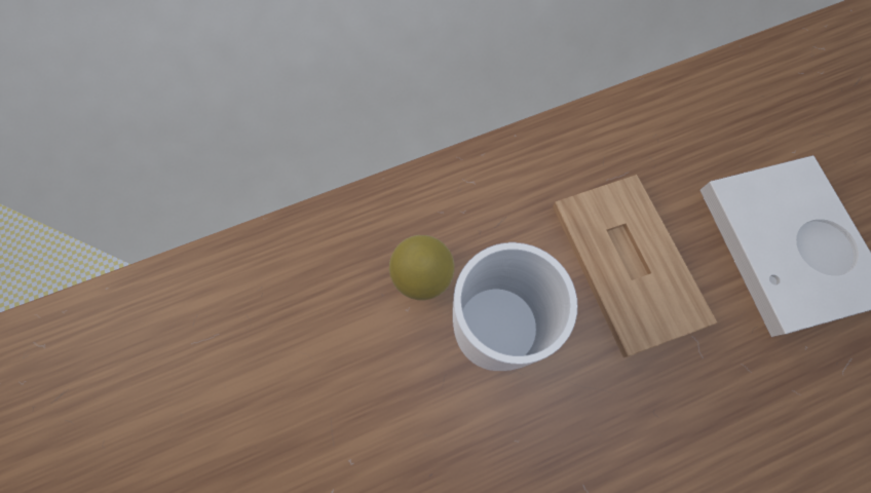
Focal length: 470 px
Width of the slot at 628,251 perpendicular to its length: 0.014 m
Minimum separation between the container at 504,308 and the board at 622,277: 0.039 m
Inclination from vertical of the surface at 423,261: 82 deg
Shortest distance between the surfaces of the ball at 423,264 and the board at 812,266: 0.179 m
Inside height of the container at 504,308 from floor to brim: 0.074 m
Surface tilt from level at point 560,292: 90 deg
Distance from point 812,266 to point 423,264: 0.245 m
